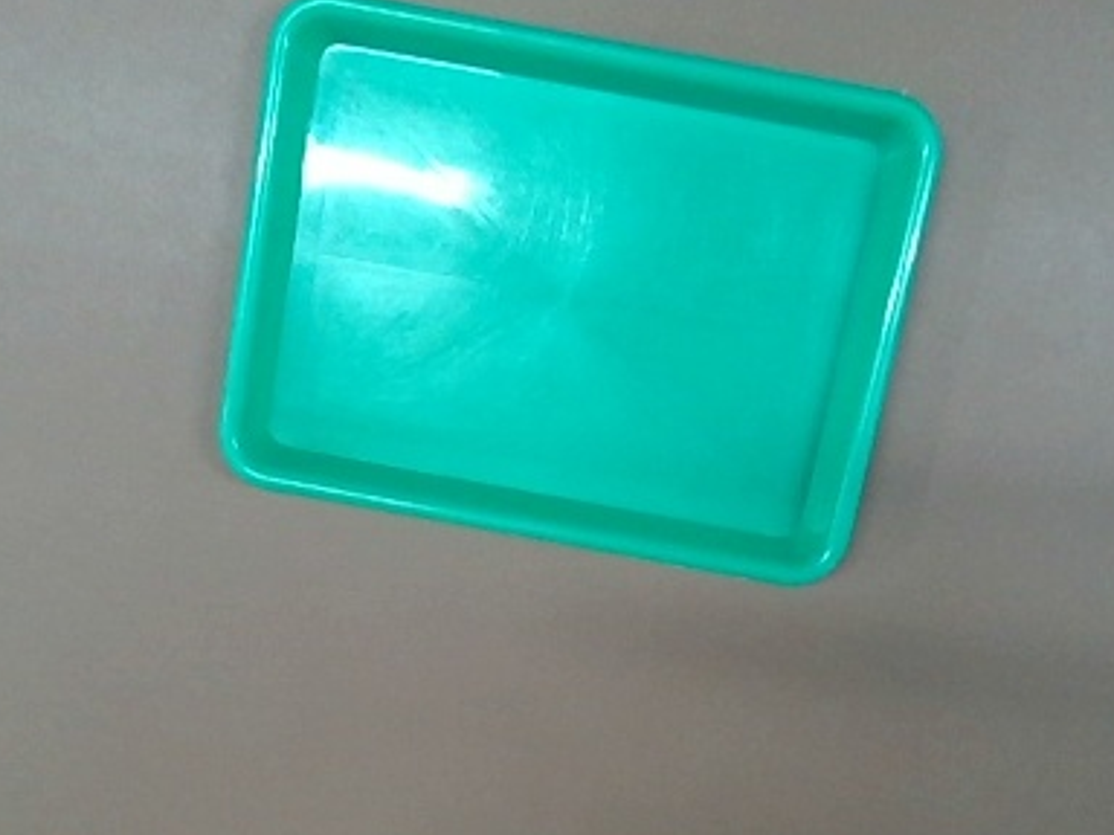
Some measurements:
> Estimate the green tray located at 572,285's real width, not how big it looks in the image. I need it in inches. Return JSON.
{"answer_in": 13.2}
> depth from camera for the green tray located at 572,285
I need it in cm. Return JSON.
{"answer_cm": 59.5}
